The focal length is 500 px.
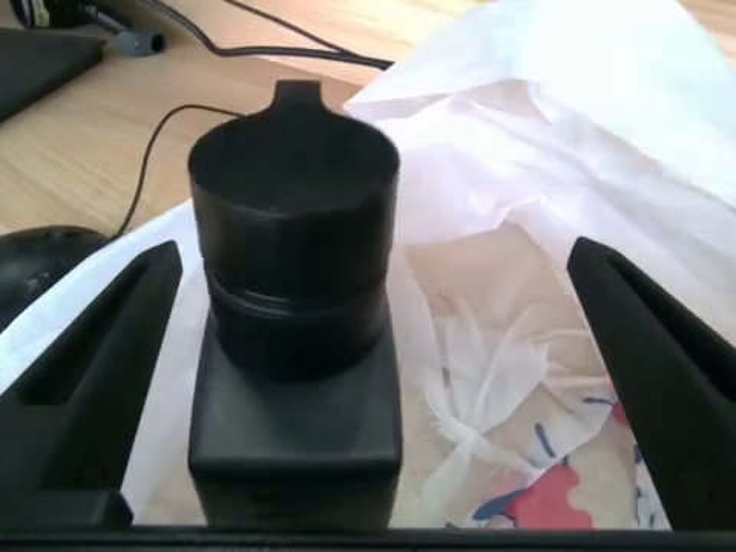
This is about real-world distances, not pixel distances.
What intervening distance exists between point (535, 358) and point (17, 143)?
1.126 feet

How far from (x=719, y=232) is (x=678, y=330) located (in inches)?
3.02

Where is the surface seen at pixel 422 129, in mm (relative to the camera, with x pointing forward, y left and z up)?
(169, -18, 49)

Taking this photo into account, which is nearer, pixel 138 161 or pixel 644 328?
pixel 644 328

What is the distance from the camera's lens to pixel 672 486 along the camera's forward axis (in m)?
0.087

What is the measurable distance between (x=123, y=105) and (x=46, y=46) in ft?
0.370

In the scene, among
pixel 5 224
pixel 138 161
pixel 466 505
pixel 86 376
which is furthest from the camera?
pixel 138 161

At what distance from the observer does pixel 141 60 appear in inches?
16.86

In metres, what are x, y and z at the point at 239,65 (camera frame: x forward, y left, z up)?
(0.423, 0.110, 0.180)

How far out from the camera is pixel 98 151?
0.317 meters

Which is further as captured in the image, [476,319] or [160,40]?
[160,40]

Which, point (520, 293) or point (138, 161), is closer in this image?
point (520, 293)

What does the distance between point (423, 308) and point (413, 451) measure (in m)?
0.058

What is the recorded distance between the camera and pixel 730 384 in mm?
86

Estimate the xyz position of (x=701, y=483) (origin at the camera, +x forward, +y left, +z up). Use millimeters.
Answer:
(79, -51, -32)

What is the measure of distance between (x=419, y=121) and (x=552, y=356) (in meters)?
0.101

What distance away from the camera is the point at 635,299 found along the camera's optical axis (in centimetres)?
10.2

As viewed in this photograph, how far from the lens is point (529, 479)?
163mm

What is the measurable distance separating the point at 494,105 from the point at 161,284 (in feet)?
0.383

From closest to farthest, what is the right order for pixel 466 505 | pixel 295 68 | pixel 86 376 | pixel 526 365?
pixel 86 376 < pixel 466 505 < pixel 526 365 < pixel 295 68

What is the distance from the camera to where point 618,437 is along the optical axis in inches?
6.98

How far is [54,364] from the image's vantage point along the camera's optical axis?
3.11 inches

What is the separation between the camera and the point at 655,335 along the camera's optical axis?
0.092m
